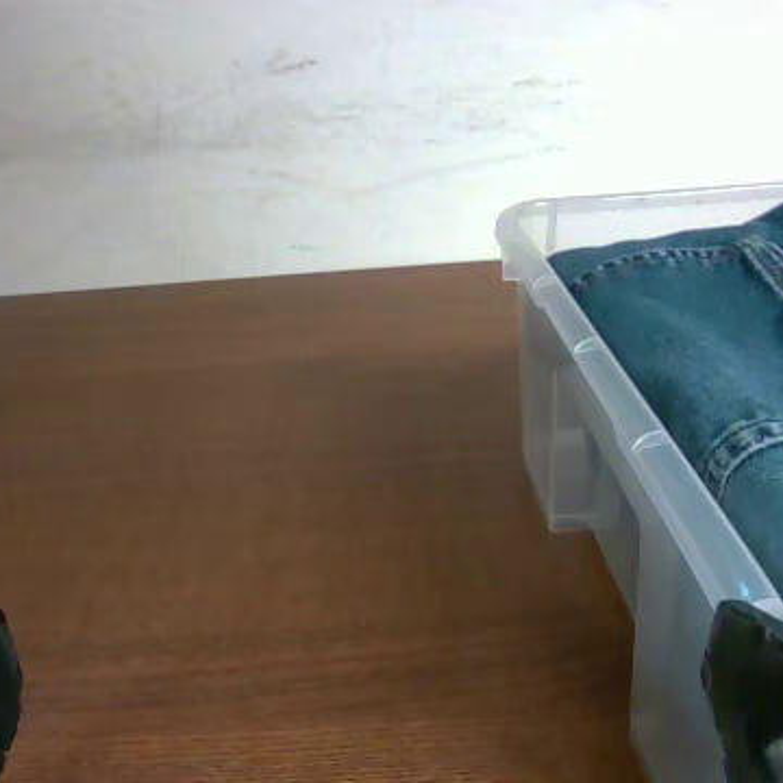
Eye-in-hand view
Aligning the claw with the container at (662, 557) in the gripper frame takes 0.074 metres right and 0.041 metres down.
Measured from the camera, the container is 0.175 metres away.
